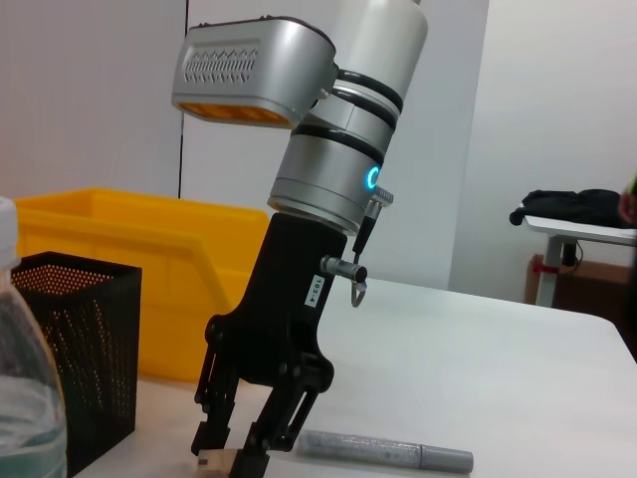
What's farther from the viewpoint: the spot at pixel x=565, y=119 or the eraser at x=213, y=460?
The spot at pixel x=565, y=119
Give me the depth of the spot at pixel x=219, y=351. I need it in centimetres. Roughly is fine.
33 centimetres
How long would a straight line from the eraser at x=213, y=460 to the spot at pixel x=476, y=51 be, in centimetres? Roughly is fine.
61 centimetres
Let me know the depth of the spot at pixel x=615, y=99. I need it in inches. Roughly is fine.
93 inches
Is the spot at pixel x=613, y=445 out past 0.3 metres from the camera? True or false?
True
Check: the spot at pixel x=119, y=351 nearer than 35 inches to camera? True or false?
True
